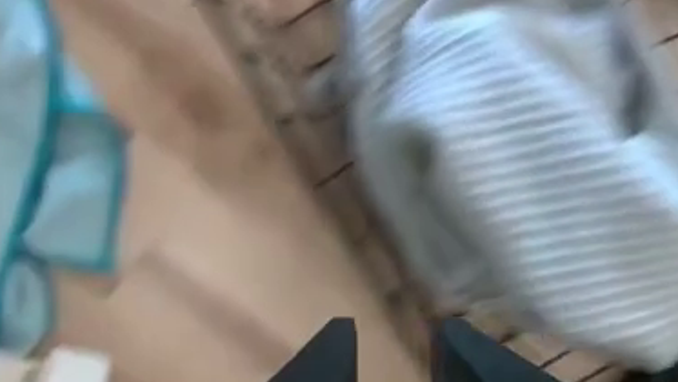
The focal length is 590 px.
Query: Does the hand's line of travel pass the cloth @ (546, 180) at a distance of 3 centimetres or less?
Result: no
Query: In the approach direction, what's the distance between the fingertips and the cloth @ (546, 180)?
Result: 15.2 centimetres
